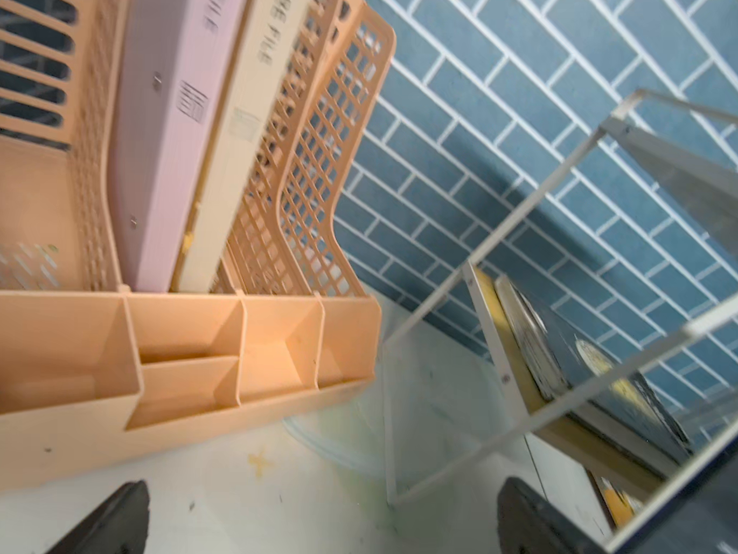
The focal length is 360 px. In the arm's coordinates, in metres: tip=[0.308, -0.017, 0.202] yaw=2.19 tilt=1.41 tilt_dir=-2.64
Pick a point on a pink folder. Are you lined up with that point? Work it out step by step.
Pink folder: at (173, 101)
Spot straight below the gripper: below the image
Error right in the image ~ -0.086 m
Error up in the image ~ 0.129 m
Image right, in the arm's axes = (cos(yaw), sin(yaw)) = (cos(2.19), sin(2.19)) = (-0.580, 0.814)
Image up, in the arm's axes = (-sin(yaw), cos(yaw)) = (-0.814, -0.580)
Move = error right * image right + error up * image up = -0.086 * (-0.580, 0.814) + 0.129 * (-0.814, -0.580) = (-0.055, -0.145) m
Goal = tip + move = (0.308, -0.017) + (-0.055, -0.145) = (0.253, -0.162) m
Length of the move = sqrt((-0.055)**2 + (-0.145)**2) = 0.155 m
Lined up (within 0.02 m)? 0.155 >= 0.02, so no
